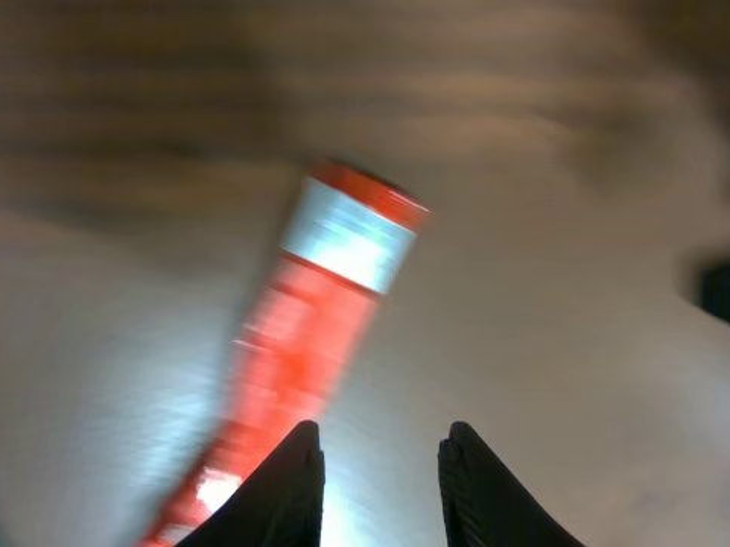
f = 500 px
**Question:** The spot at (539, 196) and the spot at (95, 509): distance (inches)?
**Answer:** 7.6in

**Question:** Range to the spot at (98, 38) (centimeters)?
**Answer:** 14.0cm

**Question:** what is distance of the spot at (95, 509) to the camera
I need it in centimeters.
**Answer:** 15.8cm

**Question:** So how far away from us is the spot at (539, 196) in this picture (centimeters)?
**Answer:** 19.5cm

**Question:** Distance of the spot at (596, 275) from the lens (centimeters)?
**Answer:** 21.1cm

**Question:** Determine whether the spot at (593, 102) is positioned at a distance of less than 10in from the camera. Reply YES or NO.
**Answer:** YES

